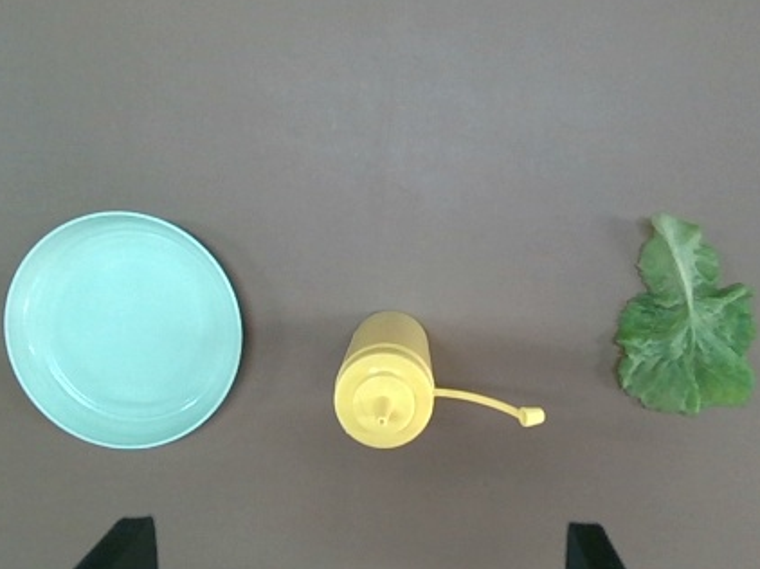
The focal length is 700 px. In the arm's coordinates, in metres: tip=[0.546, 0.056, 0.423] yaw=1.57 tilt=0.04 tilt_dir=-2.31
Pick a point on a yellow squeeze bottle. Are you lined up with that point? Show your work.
Yellow squeeze bottle: pixel (384, 386)
Where the gripper would land: (413, 312)
Offset right in the image ≈ -0.014 m
Offset up in the image ≈ -0.023 m
Image right, in the arm's axes = (cos(yaw), sin(yaw)) = (cos(1.57), sin(1.57)) = (0.001, 1.000)
Image up, in the arm's axes = (-sin(yaw), cos(yaw)) = (-1.000, 0.001)
Move = offset right * image right + offset up * image up = -0.014 * (0.001, 1.000) + (-0.023) * (-1.000, 0.001) = (0.023, -0.014) m
New position = tip + move = (0.546, 0.056) + (0.023, -0.014) = (0.569, 0.042) m
Distance to move = sqrt(0.023^2 + (-0.014)^2) = 0.027 m
Lined up (within 0.02 m)? 0.027 >= 0.02, so no
